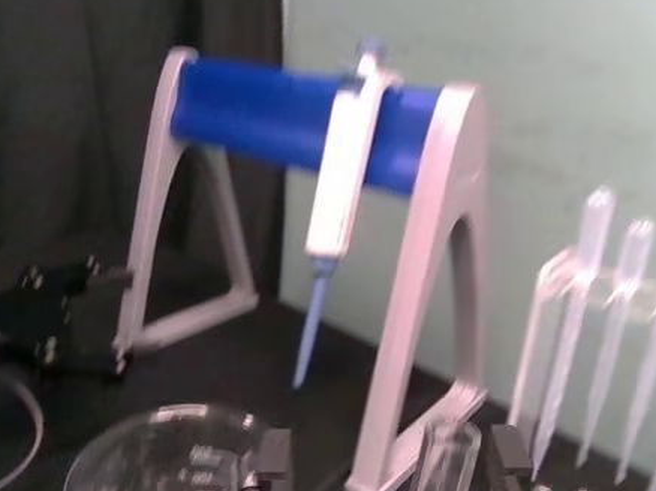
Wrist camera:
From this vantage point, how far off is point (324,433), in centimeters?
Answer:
49.3 cm.
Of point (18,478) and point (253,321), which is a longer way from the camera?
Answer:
Point (253,321).
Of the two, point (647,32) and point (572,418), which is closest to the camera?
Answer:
Point (647,32).
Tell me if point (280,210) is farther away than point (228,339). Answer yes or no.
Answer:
Yes.
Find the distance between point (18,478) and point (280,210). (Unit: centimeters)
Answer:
73.4 cm.
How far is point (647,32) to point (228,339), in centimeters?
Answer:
55.9 cm.
